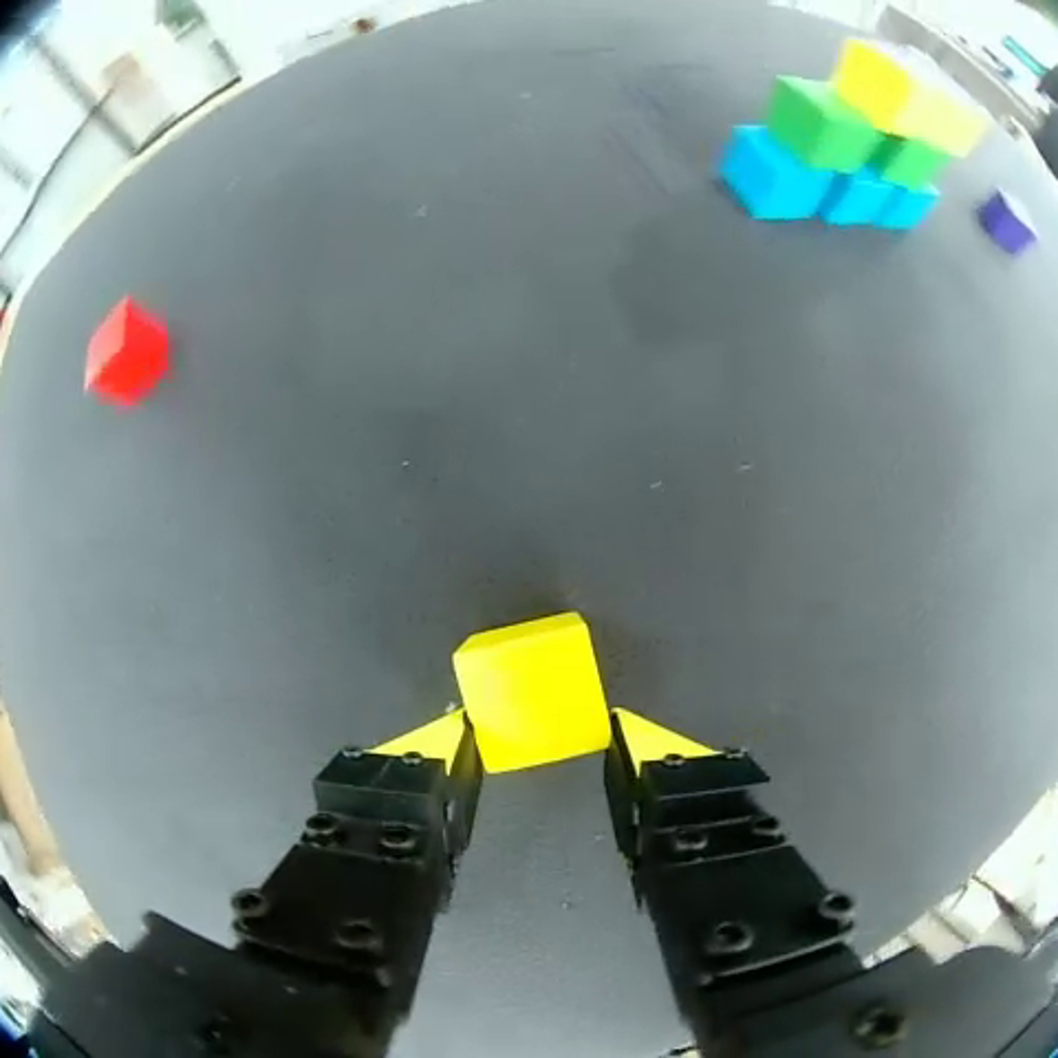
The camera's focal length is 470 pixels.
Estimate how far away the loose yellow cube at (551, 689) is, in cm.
10.1
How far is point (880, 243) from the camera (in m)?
0.135
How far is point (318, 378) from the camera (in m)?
0.135
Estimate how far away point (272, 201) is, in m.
0.147
